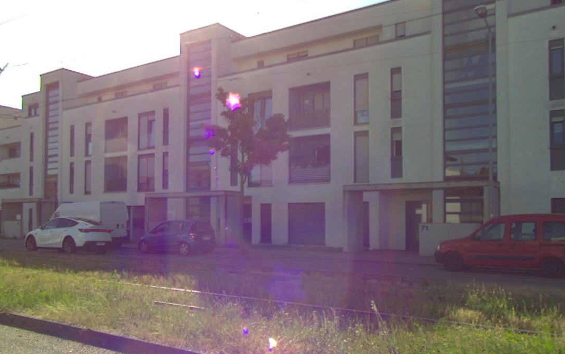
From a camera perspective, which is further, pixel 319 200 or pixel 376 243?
pixel 319 200

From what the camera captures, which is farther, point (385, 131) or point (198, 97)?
point (198, 97)

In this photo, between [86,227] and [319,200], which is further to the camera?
[319,200]

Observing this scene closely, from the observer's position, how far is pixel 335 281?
38.6ft

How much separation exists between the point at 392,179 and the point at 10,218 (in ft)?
95.4

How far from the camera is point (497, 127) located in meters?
26.2

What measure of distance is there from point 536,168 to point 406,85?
659cm

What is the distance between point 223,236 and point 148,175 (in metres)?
7.13

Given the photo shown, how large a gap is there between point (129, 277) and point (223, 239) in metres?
19.3

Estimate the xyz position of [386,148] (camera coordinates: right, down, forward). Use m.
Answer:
(4.88, -1.31, 26.00)

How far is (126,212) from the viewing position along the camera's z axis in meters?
26.6

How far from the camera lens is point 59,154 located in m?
39.4

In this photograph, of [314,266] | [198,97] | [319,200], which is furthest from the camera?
[198,97]

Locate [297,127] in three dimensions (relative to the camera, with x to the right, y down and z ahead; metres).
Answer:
(0.73, -2.61, 28.67)

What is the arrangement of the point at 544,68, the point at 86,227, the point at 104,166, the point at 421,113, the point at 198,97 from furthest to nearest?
the point at 104,166 → the point at 198,97 → the point at 421,113 → the point at 544,68 → the point at 86,227

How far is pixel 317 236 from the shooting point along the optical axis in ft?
90.9

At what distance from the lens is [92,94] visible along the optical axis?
41.2 metres

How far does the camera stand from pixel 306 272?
13.7 m

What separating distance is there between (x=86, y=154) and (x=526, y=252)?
31.2 meters

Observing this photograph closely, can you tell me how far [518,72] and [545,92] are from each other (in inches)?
51.3

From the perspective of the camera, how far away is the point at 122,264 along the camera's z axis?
15374mm

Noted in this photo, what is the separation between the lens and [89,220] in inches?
830

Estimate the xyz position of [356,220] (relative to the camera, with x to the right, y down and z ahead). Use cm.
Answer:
(323, 191, 2392)
